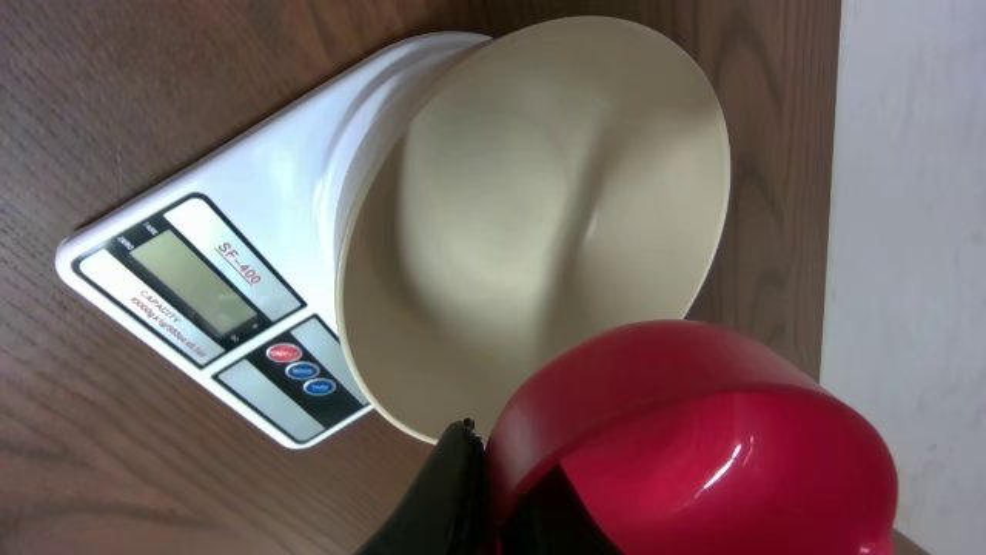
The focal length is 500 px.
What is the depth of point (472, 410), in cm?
21.1
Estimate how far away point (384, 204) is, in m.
0.204
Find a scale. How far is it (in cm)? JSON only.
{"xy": [204, 264], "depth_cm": 20.2}
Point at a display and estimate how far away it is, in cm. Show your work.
Pixel: (165, 256)
Opposite edges: (149, 240), (238, 325)
Size in the image = √((238 - 149)² + (325 - 240)²) = 123 px
Actual size ≈ 5.0 cm
Distance = focal length × actual size / size in the image = 500 × 5.0 / 123 = 20.3 cm
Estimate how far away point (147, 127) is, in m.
0.188
